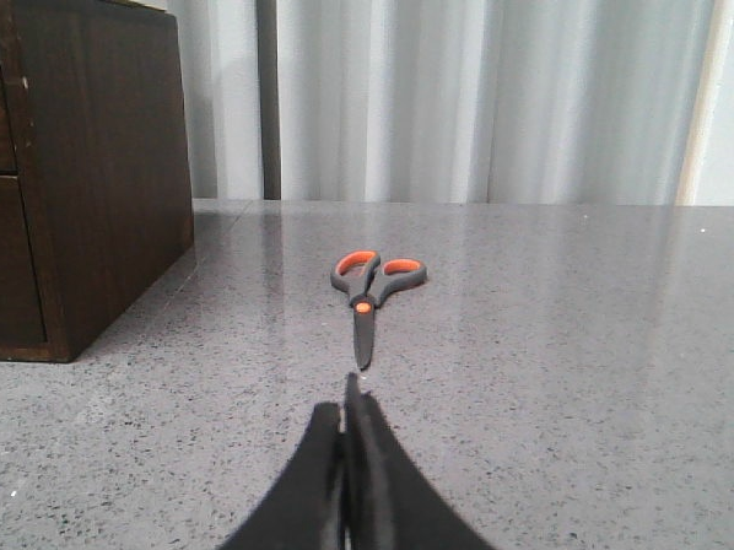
Right now, the scissors seen at column 370, row 298 is 333 mm from the gripper tips.
